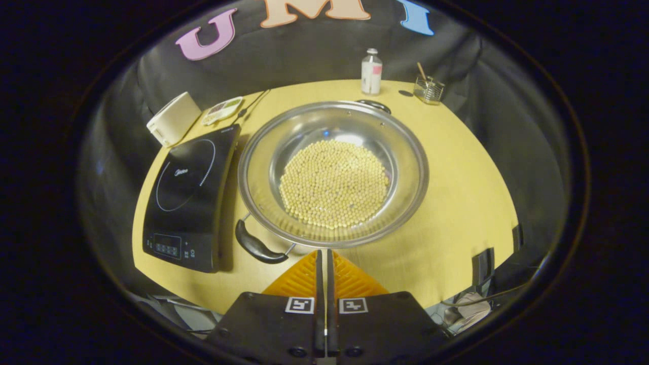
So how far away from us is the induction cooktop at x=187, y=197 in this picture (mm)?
231 millimetres

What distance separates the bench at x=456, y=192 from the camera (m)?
0.247 metres

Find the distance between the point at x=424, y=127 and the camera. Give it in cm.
34.8 centimetres

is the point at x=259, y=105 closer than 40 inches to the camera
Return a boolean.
true

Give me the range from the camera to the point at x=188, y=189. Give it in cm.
24.0 centimetres

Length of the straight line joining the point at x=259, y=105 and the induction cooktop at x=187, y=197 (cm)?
41.8 centimetres

